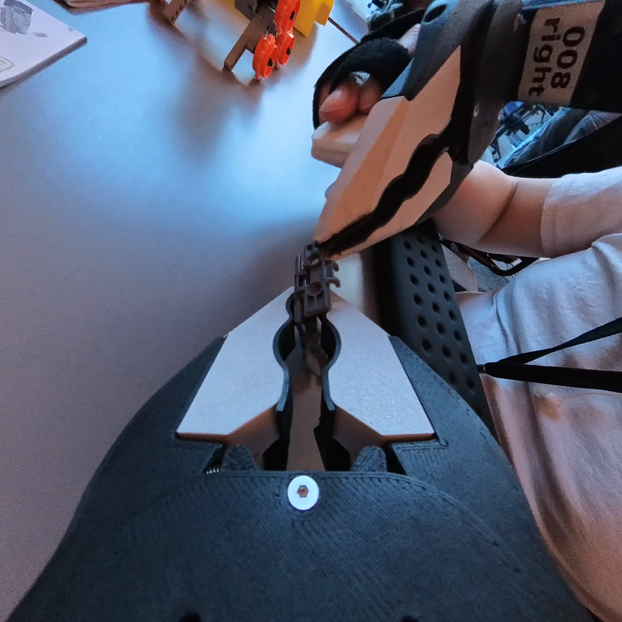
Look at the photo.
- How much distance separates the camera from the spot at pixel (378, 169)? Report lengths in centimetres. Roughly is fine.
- approximately 11 centimetres
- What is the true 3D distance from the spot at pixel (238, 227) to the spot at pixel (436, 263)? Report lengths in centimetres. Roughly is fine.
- approximately 21 centimetres
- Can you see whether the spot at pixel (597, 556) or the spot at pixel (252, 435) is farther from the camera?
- the spot at pixel (597, 556)
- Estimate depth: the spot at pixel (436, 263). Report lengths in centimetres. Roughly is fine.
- approximately 28 centimetres
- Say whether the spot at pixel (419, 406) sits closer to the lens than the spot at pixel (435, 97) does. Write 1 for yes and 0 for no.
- 1
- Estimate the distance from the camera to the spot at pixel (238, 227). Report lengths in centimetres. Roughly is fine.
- approximately 19 centimetres
